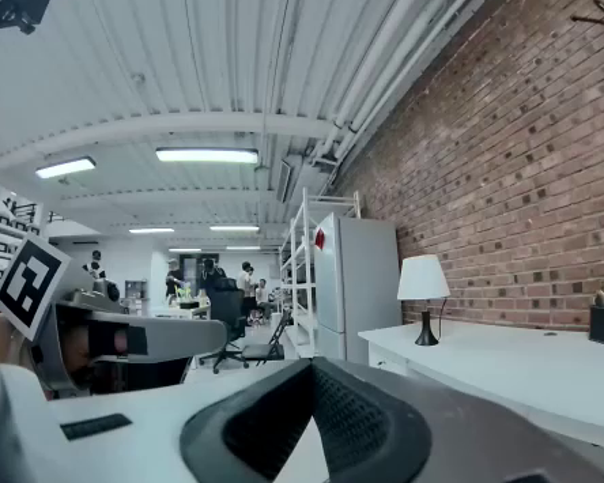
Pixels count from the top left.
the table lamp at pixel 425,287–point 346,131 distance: 1933 millimetres
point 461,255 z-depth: 1004 millimetres
